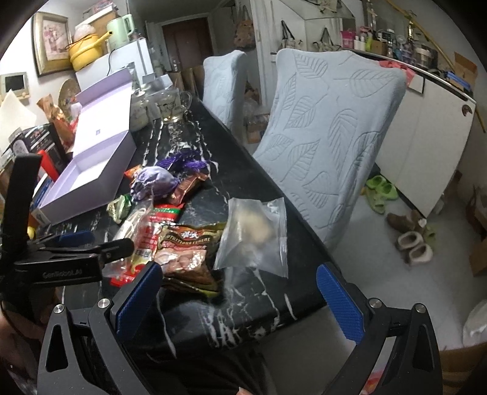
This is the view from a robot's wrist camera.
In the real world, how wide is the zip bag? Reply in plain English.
Something like 6.5 cm.
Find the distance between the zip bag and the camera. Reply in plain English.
I'd say 18.5 cm.
